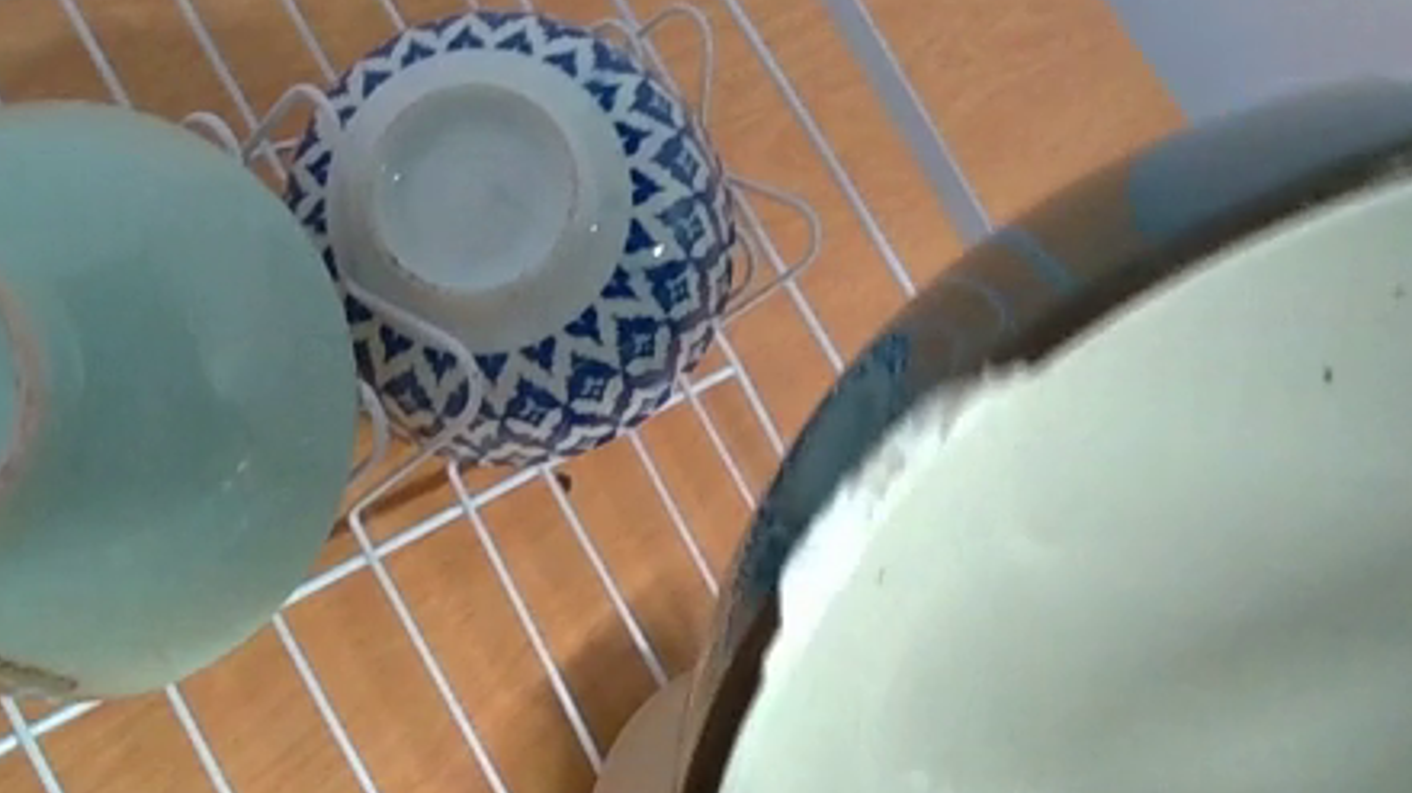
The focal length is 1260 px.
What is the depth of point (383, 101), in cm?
28.3
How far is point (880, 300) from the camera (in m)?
0.476
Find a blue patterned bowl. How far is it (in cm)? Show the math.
Pixel: (515, 200)
Edges: (438, 24), (612, 439)
Apparent size = √((612 - 438)² + (439 - 24)²) = 450 px
Actual size ≈ 10.7 cm
Distance = focal length · actual size / apparent size = 1260 · 10.7 / 450 = 30.0 cm
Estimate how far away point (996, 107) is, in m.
0.565
